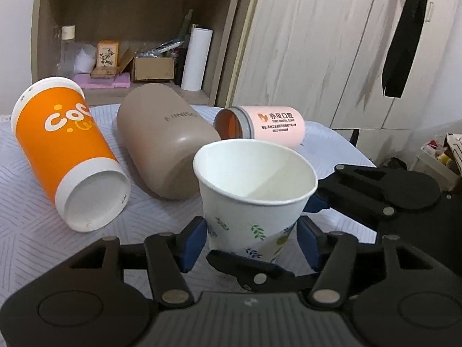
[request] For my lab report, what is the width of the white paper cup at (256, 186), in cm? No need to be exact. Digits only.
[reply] 5
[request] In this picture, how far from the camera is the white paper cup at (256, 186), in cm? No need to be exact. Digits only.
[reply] 17
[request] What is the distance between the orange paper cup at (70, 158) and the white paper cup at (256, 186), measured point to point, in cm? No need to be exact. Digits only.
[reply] 13
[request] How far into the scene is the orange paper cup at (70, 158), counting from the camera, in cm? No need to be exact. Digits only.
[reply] 14
